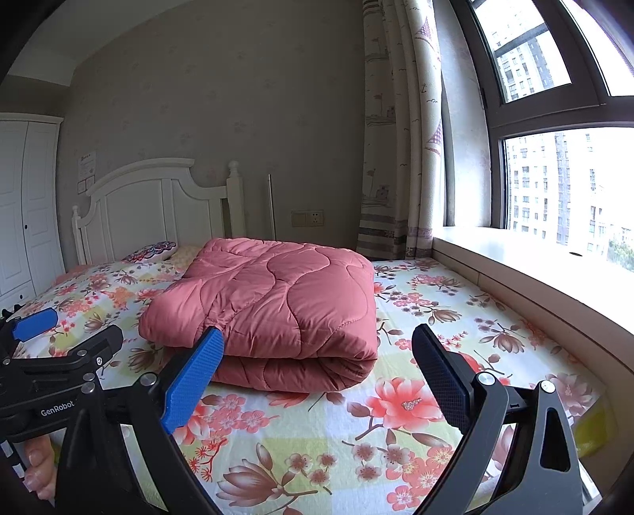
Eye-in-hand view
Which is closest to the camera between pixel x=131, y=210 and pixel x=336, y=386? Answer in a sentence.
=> In this photo, of pixel x=131, y=210 and pixel x=336, y=386, the one closer to the camera is pixel x=336, y=386.
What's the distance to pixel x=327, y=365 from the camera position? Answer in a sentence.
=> From the viewpoint of this photo, pixel x=327, y=365 is 215 mm away.
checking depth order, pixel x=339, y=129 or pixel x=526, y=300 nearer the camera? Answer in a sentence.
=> Comparing pixel x=339, y=129 and pixel x=526, y=300, the smaller distance from the camera belongs to pixel x=526, y=300.
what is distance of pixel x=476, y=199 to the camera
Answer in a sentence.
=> Pixel x=476, y=199 is at a depth of 724 mm.
